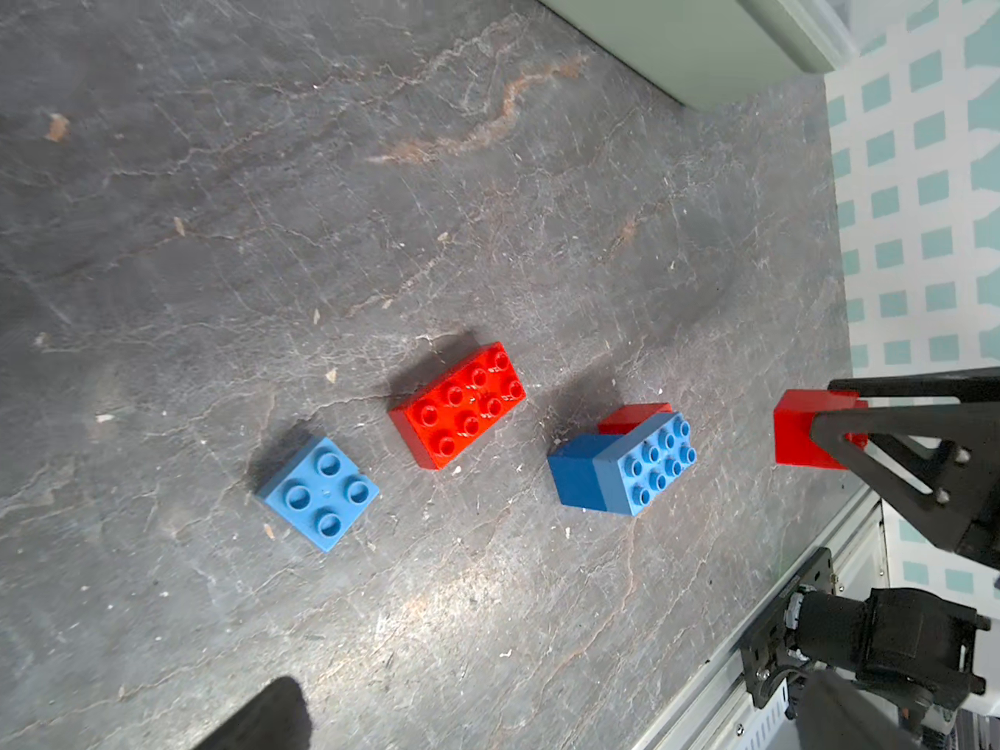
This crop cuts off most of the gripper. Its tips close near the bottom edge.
[request] Relative to the TCP, is the light-blue lego brick at (320, 492) off to the right?
[reply] no
